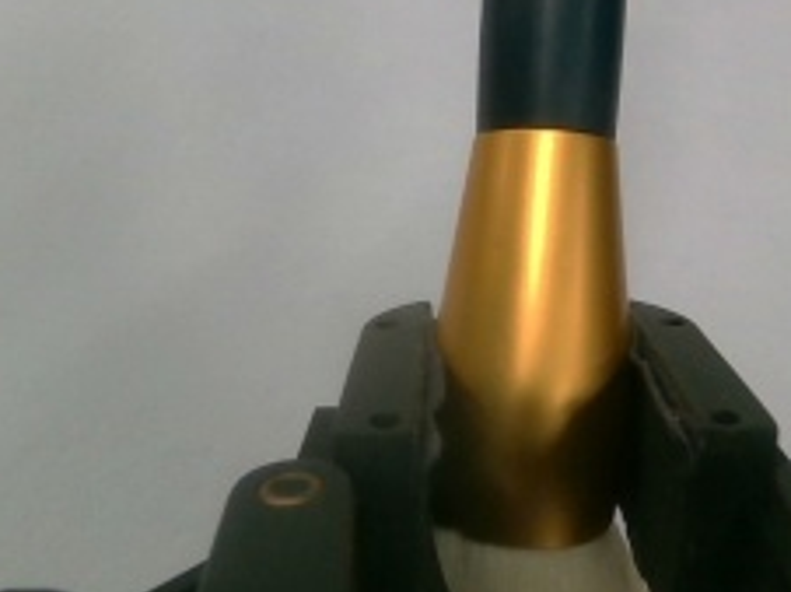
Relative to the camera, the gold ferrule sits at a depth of 7 cm.
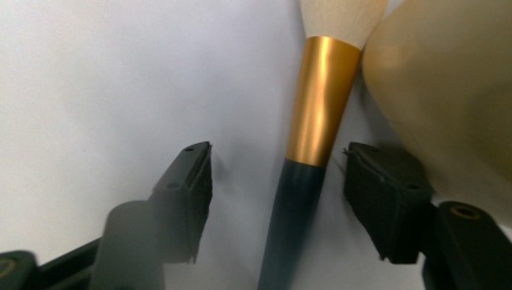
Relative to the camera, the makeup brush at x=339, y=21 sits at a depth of 9 cm.
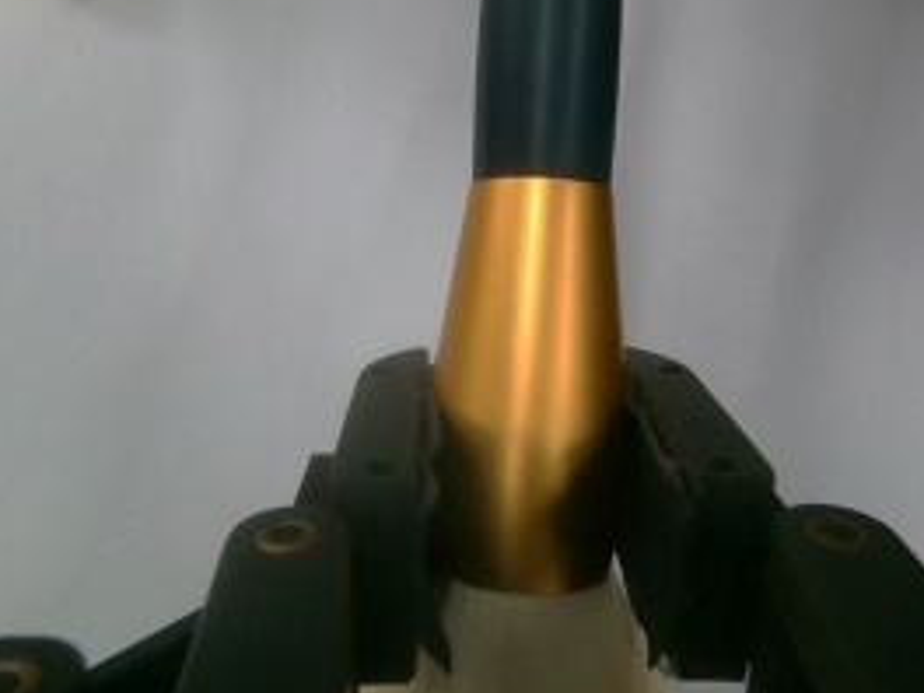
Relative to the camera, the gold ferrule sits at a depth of 7 cm.
